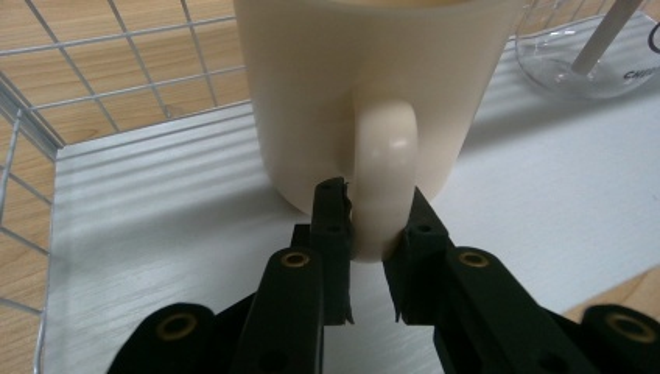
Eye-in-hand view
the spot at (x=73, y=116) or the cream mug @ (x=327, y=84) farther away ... the spot at (x=73, y=116)
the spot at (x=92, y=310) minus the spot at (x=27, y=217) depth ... -4 centimetres
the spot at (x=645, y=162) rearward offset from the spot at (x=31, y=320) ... 3 centimetres
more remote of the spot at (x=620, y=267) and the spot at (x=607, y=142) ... the spot at (x=607, y=142)
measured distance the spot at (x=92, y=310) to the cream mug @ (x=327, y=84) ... 12 centimetres
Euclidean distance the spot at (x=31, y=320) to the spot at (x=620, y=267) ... 24 centimetres
